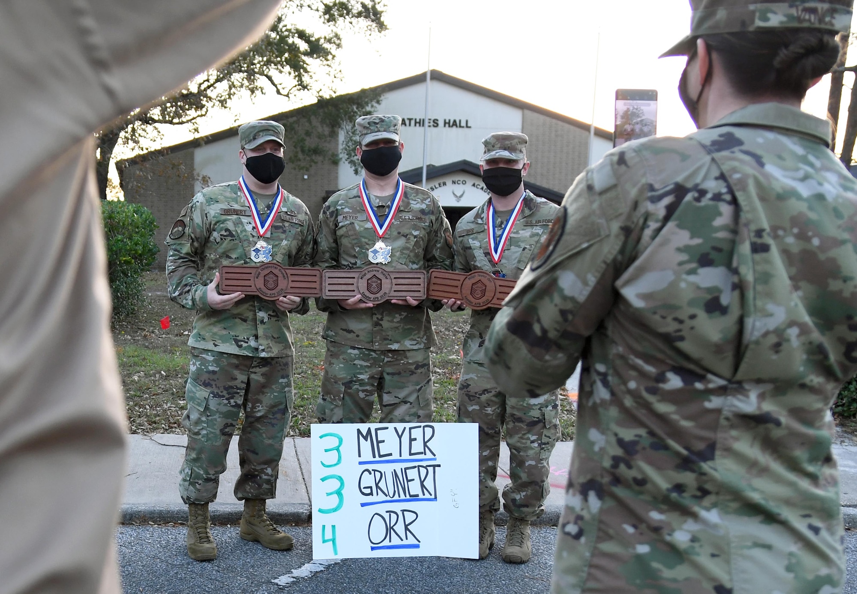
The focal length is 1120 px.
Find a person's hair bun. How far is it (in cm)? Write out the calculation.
Pixel: (806, 57)
Opposite edges: (776, 73), (838, 43)
Span in pixels = sqrt((838 - 776)^2 + (73 - 43)^2) = 69 px
Real span: about 15.4 cm
Depth = focal length * real span / span in pixels = 1120 * 15.4 / 69 = 250.0 cm
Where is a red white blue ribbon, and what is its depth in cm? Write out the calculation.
Pixel: (505, 232)
Opposite edges: (491, 258), (524, 192)
Span in pixels = sqrt((524 - 491)^2 + (258 - 192)^2) = 74 px
Real span: about 30.3 cm
Depth = focal length * real span / span in pixels = 1120 * 30.3 / 74 = 458.6 cm
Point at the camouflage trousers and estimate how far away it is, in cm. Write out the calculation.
Pixel: (518, 438)
Opposite edges: (480, 363), (534, 519)
Span in pixels = sqrt((534 - 480)^2 + (519 - 363)^2) = 165 px
Real span: about 66.4 cm
Depth = focal length * real span / span in pixels = 1120 * 66.4 / 165 = 450.7 cm
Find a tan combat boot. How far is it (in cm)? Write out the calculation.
Pixel: (199, 533)
Opposite edges: (196, 503), (203, 560)
Span in pixels = sqrt((203 - 196)^2 + (560 - 503)^2) = 57 px
Real span: about 22.1 cm
Depth = focal length * real span / span in pixels = 1120 * 22.1 / 57 = 434.2 cm
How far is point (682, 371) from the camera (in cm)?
248.7
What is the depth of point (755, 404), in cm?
246.4
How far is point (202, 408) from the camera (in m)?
4.365
